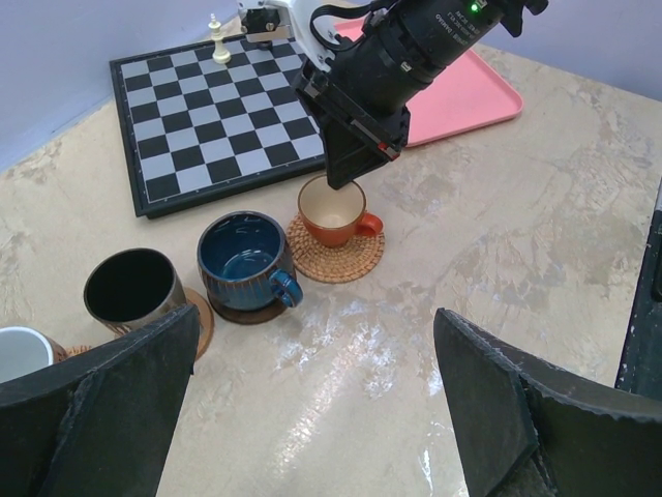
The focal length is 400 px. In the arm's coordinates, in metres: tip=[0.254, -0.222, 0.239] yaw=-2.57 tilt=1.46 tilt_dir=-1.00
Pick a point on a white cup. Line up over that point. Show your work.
White cup: at (28, 351)
Going straight down, the gripper lands at: (332, 439)
Gap right in the image: about -0.220 m
Gap up in the image: about 0.045 m
Image right, in the arm's axes = (cos(yaw), sin(yaw)) = (cos(-2.57), sin(-2.57)) = (-0.841, -0.541)
Image up, in the arm's axes = (-sin(yaw), cos(yaw)) = (0.541, -0.841)
Move = gap right * image right + gap up * image up = -0.220 * (-0.841, -0.541) + 0.045 * (0.541, -0.841) = (0.209, 0.081) m
Goal = tip + move = (0.254, -0.222) + (0.209, 0.081) = (0.463, -0.141) m
Distance to move = sqrt(0.209^2 + 0.081^2) = 0.224 m
Lined up already (within 0.02 m)? 0.224 >= 0.02, so no
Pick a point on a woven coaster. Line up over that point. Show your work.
Woven coaster: at (348, 263)
Going straight down, the gripper lands at: (332, 439)
Gap right in the image: about 0.017 m
Gap up in the image: about 0.169 m
Image right, in the arm's axes = (cos(yaw), sin(yaw)) = (cos(-2.57), sin(-2.57)) = (-0.841, -0.541)
Image up, in the arm's axes = (-sin(yaw), cos(yaw)) = (0.541, -0.841)
Move = gap right * image right + gap up * image up = 0.017 * (-0.841, -0.541) + 0.169 * (0.541, -0.841) = (0.077, -0.151) m
Goal = tip + move = (0.254, -0.222) + (0.077, -0.151) = (0.331, -0.373) m
Distance to move = sqrt(0.077^2 + (-0.151)^2) = 0.169 m
Lined up already (within 0.02 m)? 0.169 >= 0.02, so no
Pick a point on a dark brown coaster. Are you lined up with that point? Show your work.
Dark brown coaster: at (259, 316)
Going straight down, the gripper lands at: (332, 439)
Gap right in the image: about -0.070 m
Gap up in the image: about 0.108 m
Image right, in the arm's axes = (cos(yaw), sin(yaw)) = (cos(-2.57), sin(-2.57)) = (-0.841, -0.541)
Image up, in the arm's axes = (-sin(yaw), cos(yaw)) = (0.541, -0.841)
Move = gap right * image right + gap up * image up = -0.070 * (-0.841, -0.541) + 0.108 * (0.541, -0.841) = (0.117, -0.053) m
Goal = tip + move = (0.254, -0.222) + (0.117, -0.053) = (0.371, -0.275) m
Distance to move = sqrt(0.117^2 + (-0.053)^2) = 0.128 m
Lined up (within 0.02 m)? 0.128 >= 0.02, so no
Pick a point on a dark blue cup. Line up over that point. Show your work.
Dark blue cup: at (244, 253)
Going straight down, the gripper lands at: (332, 439)
Gap right in the image: about -0.088 m
Gap up in the image: about 0.171 m
Image right, in the arm's axes = (cos(yaw), sin(yaw)) = (cos(-2.57), sin(-2.57)) = (-0.841, -0.541)
Image up, in the arm's axes = (-sin(yaw), cos(yaw)) = (0.541, -0.841)
Move = gap right * image right + gap up * image up = -0.088 * (-0.841, -0.541) + 0.171 * (0.541, -0.841) = (0.167, -0.096) m
Goal = tip + move = (0.254, -0.222) + (0.167, -0.096) = (0.421, -0.318) m
Distance to move = sqrt(0.167^2 + (-0.096)^2) = 0.193 m
Lined up already (within 0.02 m)? 0.193 >= 0.02, so no
